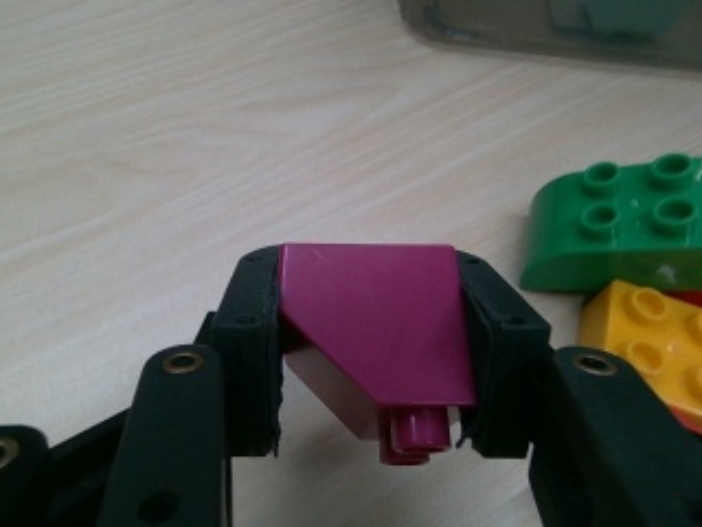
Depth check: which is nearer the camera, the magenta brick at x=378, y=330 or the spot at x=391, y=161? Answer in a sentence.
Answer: Comparing the magenta brick at x=378, y=330 with the spot at x=391, y=161, the nearer to the camera is the magenta brick at x=378, y=330.
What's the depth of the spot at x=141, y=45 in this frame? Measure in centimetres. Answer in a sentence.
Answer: In camera coordinates, the spot at x=141, y=45 has a depth of 21.5 centimetres.
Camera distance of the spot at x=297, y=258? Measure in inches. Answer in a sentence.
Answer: The spot at x=297, y=258 has a depth from the camera of 3.7 inches.
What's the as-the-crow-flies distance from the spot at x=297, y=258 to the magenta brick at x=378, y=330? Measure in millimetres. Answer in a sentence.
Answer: The distance from the spot at x=297, y=258 to the magenta brick at x=378, y=330 is 22 millimetres.
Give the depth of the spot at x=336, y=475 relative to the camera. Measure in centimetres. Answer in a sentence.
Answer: The spot at x=336, y=475 sits 12.3 centimetres from the camera.
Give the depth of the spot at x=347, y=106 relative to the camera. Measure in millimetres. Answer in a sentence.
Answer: From the viewpoint of this photo, the spot at x=347, y=106 is 200 millimetres away.
